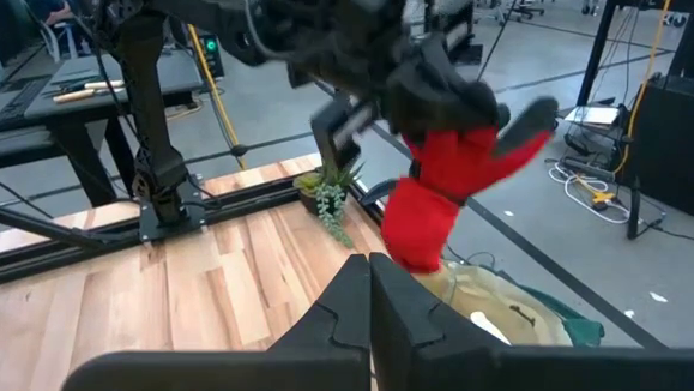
Operator: pixel 307,41 or pixel 96,234 nearer to camera
Robot: pixel 307,41
Operator: pixel 492,121 or pixel 643,136 nearer to camera
Robot: pixel 492,121
Operator: pixel 686,193 or pixel 327,61 nearer to camera
Robot: pixel 327,61
Operator: 20 cm: is pixel 400,28 farther than that from the camera?
Robot: yes
Operator: How far is it from pixel 327,61 over to pixel 492,121? In centimetres, please.
Robot: 14.5
